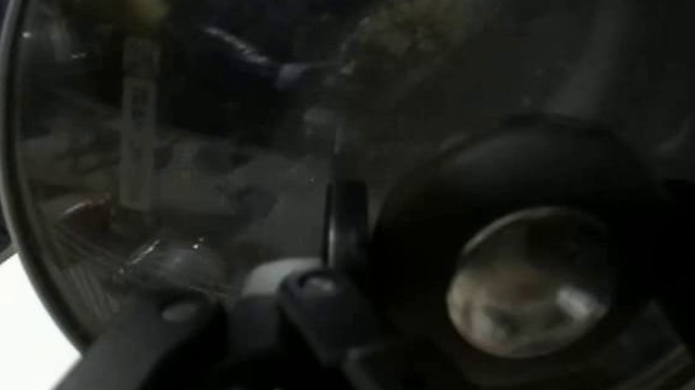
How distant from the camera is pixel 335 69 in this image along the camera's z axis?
0.619 ft

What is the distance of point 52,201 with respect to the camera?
0.186 meters

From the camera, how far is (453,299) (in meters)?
0.156

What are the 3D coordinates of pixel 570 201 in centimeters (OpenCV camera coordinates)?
(3.7, 0.1, 15.0)

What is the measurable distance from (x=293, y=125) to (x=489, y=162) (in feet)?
0.186

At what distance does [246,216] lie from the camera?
0.196m

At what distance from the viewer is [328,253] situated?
137 millimetres

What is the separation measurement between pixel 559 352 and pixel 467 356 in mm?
16

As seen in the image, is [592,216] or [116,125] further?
[116,125]

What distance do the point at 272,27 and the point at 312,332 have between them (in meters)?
0.089

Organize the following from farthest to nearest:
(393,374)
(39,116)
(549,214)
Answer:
(39,116) > (549,214) > (393,374)

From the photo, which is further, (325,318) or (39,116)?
(39,116)

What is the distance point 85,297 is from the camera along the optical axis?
0.194 m

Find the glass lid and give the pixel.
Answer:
(431, 35)

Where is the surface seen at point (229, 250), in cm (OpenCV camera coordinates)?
(-2.6, 1.2, 19.8)

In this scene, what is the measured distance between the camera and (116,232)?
7.62 inches

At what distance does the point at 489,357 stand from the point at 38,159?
0.319 ft

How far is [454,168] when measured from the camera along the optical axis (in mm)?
149
